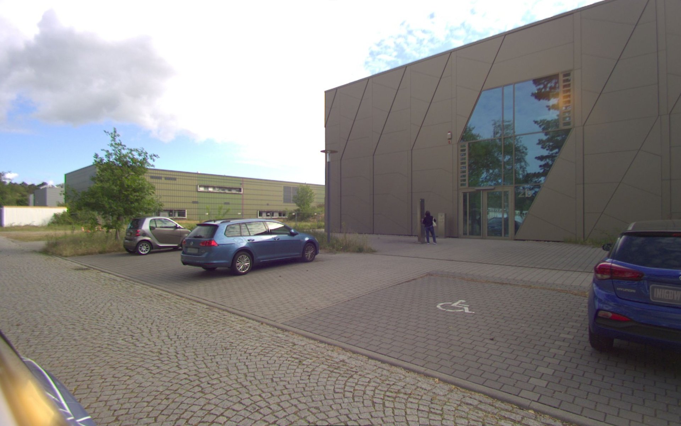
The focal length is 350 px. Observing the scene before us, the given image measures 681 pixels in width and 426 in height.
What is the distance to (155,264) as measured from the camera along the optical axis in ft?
40.1

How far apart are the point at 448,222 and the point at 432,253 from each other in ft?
20.9

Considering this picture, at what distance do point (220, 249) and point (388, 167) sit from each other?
14.4 m

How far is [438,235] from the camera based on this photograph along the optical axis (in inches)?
733

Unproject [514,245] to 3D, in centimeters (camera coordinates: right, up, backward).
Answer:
(756, -137, -1489)

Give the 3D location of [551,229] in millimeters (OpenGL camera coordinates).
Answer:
(9668, -761, -15851)

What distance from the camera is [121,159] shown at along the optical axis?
17436 mm

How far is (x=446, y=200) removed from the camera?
1913cm

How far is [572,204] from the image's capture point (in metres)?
15.3

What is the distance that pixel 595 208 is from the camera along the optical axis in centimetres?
1481

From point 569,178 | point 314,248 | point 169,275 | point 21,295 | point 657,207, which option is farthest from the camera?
point 569,178

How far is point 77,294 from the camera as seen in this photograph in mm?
7265

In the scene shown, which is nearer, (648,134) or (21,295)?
(21,295)

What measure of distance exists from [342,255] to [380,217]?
8.97 meters

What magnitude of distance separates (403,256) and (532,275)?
4549 mm

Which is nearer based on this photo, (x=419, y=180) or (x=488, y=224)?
(x=488, y=224)

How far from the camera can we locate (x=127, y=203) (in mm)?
17934

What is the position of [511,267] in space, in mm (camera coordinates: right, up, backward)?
(4855, -1497, -9752)

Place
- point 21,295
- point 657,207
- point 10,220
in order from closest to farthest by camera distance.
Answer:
point 21,295, point 657,207, point 10,220

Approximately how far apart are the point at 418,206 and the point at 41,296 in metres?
13.6

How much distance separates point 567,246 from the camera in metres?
14.1

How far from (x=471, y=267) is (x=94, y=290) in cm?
933
